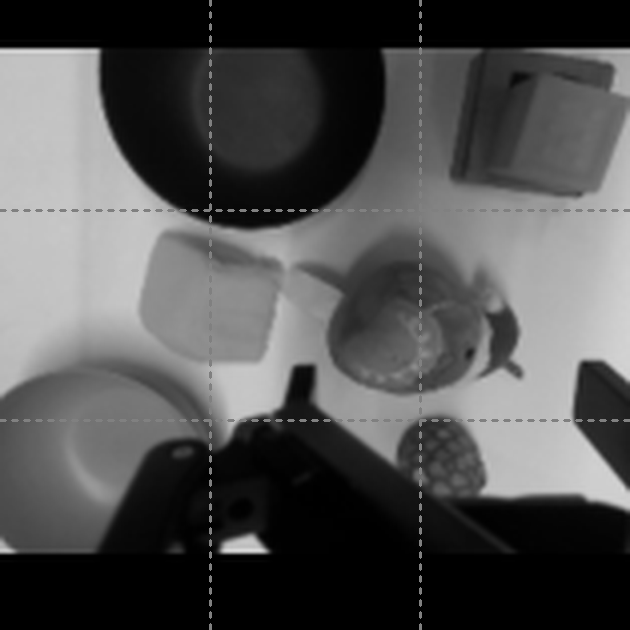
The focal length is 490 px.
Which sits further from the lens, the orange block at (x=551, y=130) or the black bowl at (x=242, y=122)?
That's the black bowl.

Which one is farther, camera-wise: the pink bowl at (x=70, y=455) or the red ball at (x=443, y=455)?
The pink bowl is further.

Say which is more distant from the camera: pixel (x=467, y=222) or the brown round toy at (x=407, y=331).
It would be pixel (x=467, y=222).

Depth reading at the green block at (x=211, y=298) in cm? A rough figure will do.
Its depth is about 35 cm.

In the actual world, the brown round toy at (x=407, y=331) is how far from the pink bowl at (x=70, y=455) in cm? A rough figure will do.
Best guess: 31 cm.

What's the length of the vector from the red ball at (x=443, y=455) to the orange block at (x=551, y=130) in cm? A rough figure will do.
The distance is about 24 cm.

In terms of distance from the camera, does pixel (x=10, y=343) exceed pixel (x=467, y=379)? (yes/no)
Yes

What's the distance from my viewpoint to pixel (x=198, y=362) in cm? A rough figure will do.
Pixel (x=198, y=362) sits about 41 cm away.

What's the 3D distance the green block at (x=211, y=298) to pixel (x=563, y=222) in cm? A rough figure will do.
About 28 cm, straight-line.

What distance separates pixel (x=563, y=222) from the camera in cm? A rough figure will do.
It's roughly 37 cm from the lens.

